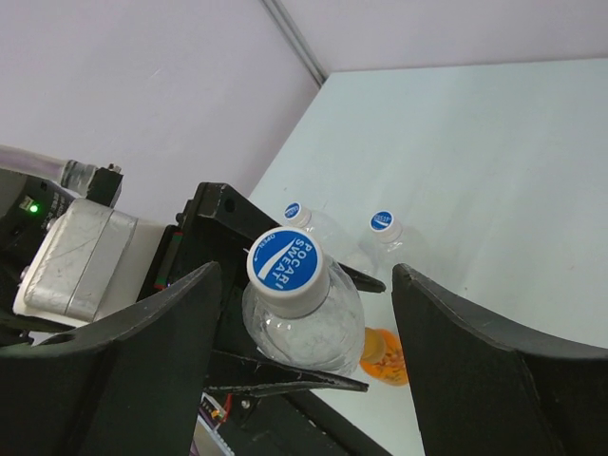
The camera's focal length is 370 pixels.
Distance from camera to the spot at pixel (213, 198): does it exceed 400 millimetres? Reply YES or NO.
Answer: NO
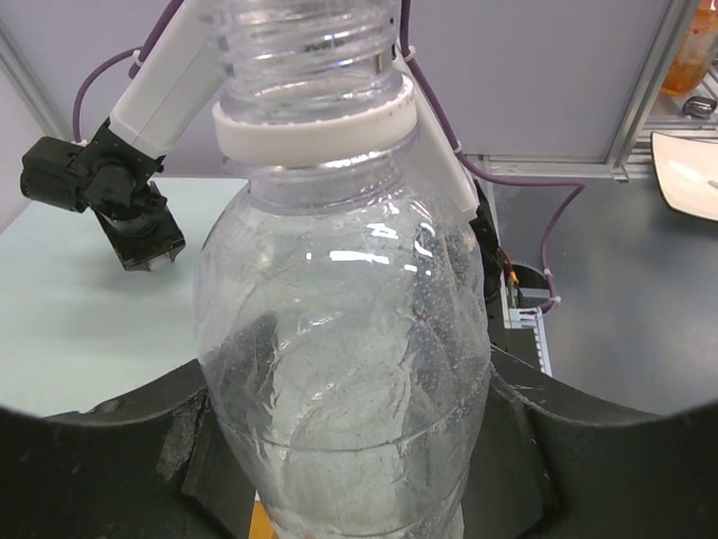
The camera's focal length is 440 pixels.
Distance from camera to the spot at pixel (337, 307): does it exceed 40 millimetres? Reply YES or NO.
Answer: YES
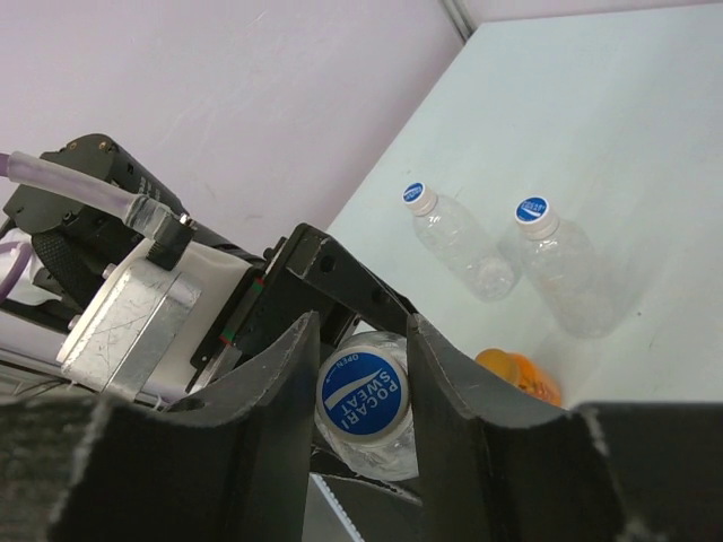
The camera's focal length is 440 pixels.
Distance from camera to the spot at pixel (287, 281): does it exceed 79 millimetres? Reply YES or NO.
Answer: YES
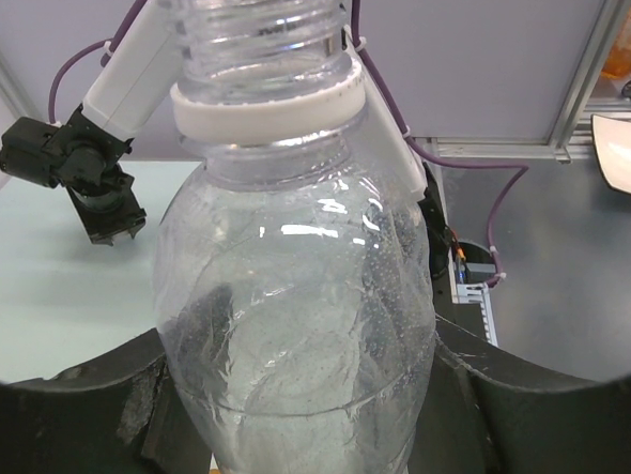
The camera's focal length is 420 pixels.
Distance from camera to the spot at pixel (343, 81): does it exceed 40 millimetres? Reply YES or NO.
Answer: YES
